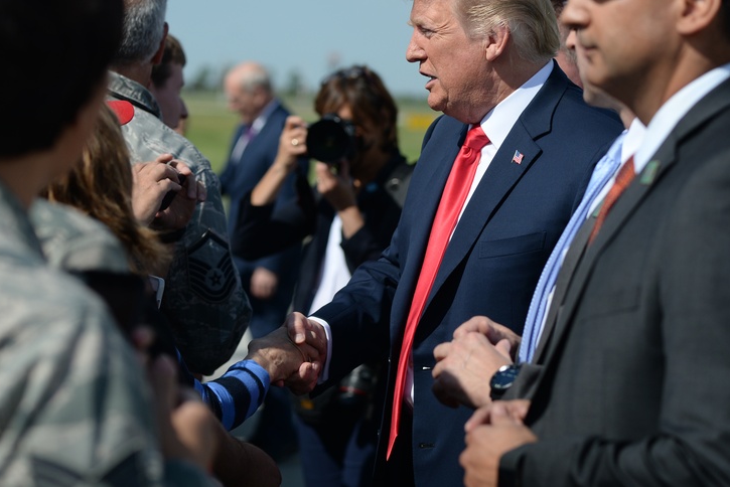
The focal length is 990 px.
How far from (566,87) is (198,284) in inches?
51.2

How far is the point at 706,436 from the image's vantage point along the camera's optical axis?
141 cm

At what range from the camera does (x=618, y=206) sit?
163 cm

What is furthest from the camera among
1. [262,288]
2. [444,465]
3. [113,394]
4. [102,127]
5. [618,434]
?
[262,288]

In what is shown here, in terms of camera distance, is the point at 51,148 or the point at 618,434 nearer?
the point at 51,148

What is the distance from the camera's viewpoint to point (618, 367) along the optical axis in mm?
1519

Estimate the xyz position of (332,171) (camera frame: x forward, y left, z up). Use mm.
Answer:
(4750, 154, 345)

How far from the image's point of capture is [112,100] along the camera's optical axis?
272 cm

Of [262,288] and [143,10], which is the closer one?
[143,10]

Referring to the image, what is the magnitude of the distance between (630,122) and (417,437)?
108 cm

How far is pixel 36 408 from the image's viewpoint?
1052 mm

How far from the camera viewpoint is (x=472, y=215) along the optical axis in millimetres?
2853

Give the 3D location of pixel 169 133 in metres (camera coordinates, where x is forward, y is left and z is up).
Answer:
(2.81, 0.55, 0.31)

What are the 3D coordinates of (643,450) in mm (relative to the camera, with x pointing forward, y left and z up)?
(1465, -416, -309)

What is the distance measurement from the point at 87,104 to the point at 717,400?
3.13 feet

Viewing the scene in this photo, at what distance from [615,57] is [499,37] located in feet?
4.72

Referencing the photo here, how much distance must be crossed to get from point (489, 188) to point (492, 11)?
61 cm

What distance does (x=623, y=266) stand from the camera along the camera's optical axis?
1.54 meters

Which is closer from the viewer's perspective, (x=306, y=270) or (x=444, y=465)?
(x=444, y=465)

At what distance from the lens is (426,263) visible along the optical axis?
2.97 meters

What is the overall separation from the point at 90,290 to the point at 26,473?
24 cm

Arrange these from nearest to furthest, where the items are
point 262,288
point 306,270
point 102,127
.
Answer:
point 102,127, point 306,270, point 262,288

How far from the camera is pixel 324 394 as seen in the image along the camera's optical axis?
174 inches
